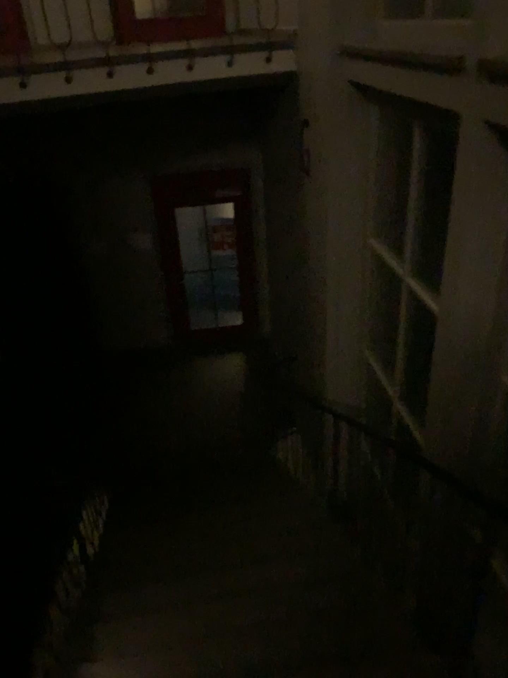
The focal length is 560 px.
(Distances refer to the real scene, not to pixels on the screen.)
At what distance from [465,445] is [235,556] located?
1.59 meters

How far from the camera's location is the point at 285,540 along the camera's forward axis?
3488mm

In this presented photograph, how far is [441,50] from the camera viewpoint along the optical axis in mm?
2094

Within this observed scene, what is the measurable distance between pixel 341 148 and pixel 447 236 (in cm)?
169

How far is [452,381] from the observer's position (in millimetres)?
2420

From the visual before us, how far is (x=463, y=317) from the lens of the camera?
226 cm

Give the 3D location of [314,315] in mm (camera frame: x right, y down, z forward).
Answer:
(509, -135, 4617)

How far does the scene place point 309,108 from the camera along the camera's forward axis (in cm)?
382

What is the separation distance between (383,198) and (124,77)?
78.8 inches

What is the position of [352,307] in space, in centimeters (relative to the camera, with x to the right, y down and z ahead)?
(70, -17, 399)

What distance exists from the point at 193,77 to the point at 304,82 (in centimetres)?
87

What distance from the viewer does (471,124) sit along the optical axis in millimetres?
1883

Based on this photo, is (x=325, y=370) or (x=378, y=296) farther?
(x=325, y=370)

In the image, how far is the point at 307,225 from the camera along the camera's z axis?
4367 millimetres

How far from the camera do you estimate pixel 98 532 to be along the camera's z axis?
13.1ft

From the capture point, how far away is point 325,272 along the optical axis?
4.22 metres

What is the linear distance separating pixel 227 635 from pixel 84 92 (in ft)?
11.5

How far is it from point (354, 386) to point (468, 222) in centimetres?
242

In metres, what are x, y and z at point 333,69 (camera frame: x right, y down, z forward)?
(0.46, -1.51, 3.22)
